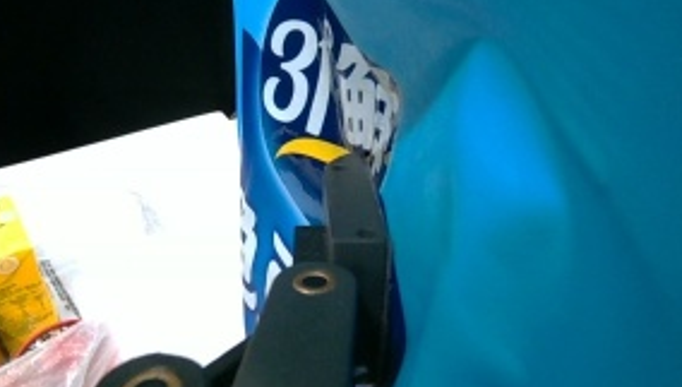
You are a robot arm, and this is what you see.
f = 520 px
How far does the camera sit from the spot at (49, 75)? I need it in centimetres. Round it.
122 cm.
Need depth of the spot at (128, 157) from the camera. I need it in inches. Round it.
24 in.
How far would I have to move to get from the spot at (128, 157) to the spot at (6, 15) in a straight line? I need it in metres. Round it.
0.75 m.
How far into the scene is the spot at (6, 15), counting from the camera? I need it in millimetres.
1081 mm.
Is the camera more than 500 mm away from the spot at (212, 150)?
Yep.
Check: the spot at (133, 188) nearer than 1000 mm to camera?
Yep.
